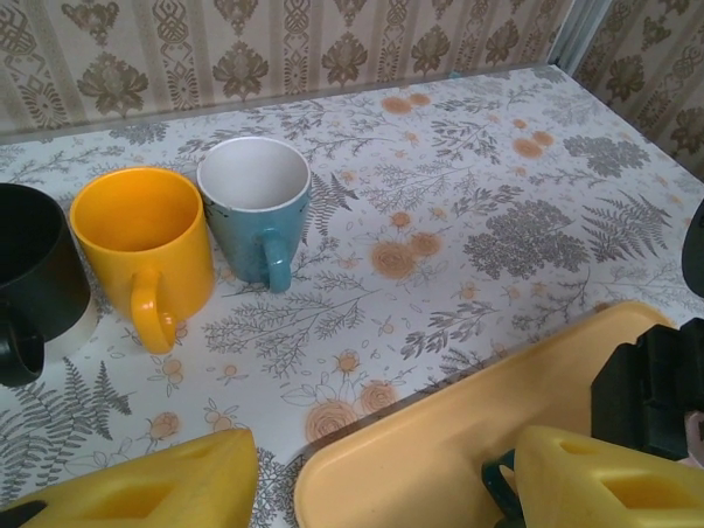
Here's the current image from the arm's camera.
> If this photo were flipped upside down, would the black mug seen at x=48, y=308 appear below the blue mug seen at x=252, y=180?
No
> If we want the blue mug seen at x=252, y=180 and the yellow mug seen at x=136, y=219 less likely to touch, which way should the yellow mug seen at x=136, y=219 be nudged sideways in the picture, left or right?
Left
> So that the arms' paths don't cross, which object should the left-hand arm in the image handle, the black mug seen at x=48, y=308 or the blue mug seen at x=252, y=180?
The black mug
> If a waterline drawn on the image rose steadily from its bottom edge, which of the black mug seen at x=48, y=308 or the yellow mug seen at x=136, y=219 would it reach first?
The black mug
